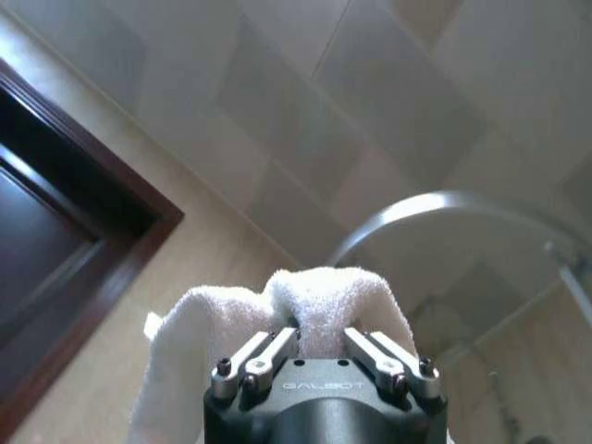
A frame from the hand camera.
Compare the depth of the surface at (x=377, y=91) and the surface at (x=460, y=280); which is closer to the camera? the surface at (x=377, y=91)
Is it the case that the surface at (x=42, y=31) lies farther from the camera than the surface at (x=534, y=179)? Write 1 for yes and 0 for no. 1
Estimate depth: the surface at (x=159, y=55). ~1.24 m
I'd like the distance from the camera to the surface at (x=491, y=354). ~1.33 m
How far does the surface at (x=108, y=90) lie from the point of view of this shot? ~1.36 m
